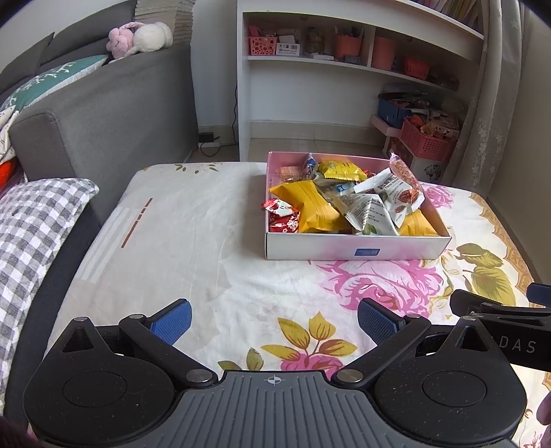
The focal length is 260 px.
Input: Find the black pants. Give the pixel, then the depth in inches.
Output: No black pants in view
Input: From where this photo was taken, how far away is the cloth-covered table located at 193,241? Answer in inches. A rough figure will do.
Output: 13 in
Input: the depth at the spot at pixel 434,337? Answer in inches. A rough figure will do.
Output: 3 in
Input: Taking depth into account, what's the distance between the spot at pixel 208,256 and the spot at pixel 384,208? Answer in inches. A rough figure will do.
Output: 9 in
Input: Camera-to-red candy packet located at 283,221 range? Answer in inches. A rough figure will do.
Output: 12 in
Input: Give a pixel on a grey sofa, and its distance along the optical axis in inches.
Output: 103,114, 16 in
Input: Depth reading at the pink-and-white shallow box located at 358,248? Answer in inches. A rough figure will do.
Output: 12 in
